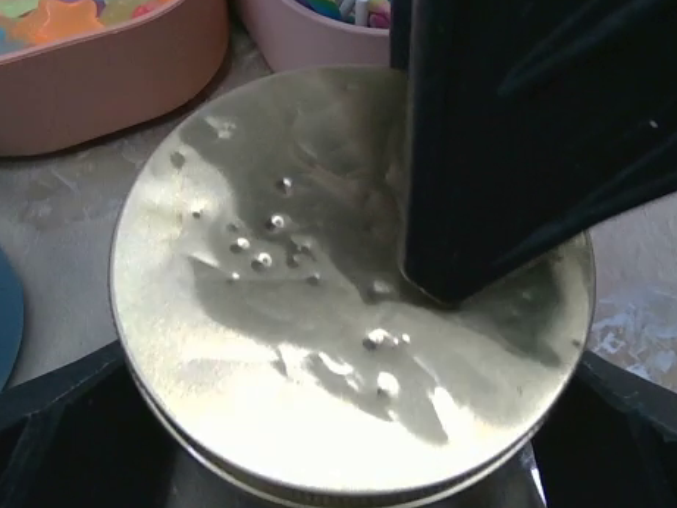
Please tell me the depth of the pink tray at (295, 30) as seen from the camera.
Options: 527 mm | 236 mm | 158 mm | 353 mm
158 mm
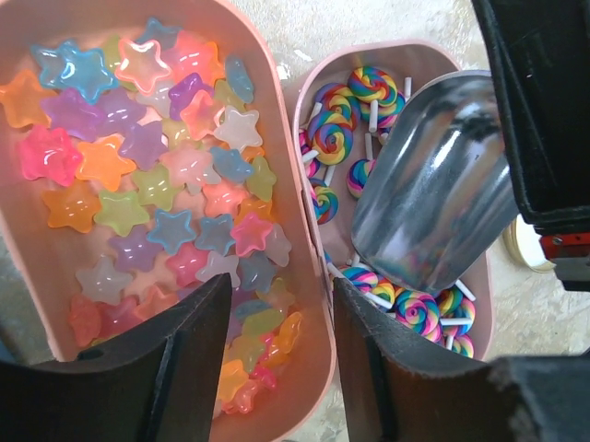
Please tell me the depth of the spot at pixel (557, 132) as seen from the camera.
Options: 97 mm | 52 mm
97 mm
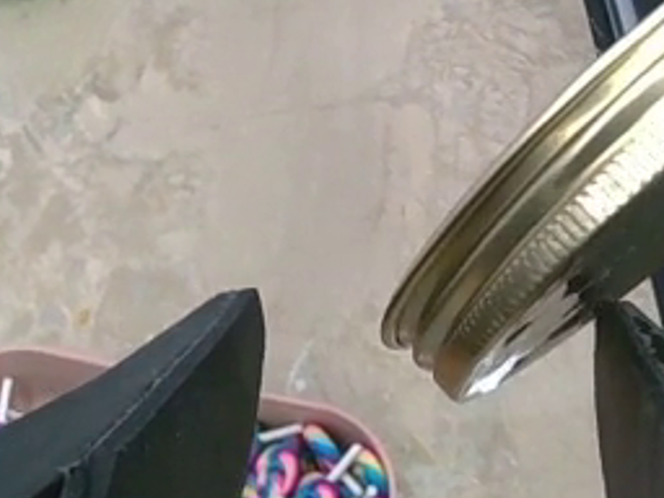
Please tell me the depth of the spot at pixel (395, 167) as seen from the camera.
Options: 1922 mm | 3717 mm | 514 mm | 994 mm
514 mm
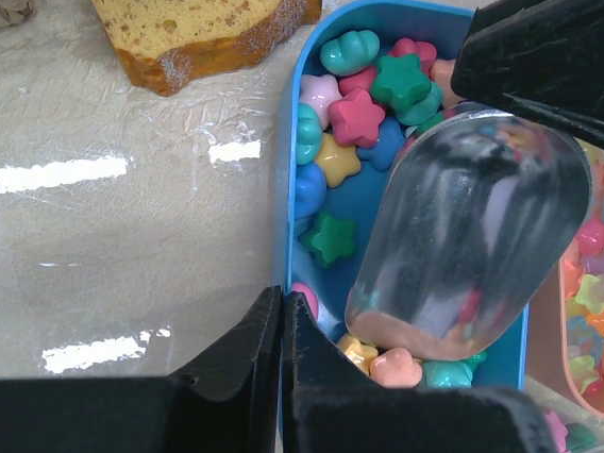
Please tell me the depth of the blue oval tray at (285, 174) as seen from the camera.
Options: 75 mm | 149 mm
149 mm
